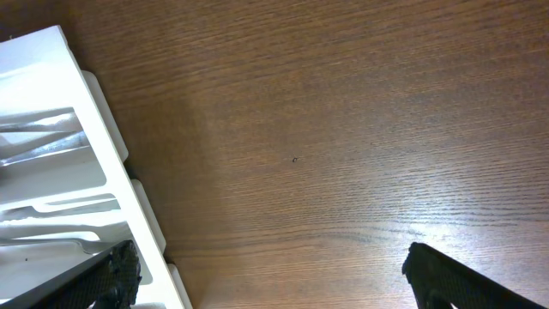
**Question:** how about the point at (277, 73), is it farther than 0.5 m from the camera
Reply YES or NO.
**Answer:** NO

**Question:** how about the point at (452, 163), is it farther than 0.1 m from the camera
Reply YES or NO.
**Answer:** YES

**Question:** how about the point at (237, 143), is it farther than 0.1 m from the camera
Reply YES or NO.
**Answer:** YES

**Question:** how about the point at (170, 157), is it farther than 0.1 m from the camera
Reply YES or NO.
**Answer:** YES

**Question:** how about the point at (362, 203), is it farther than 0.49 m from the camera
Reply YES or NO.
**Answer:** NO

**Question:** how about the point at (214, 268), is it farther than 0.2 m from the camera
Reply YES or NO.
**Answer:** YES

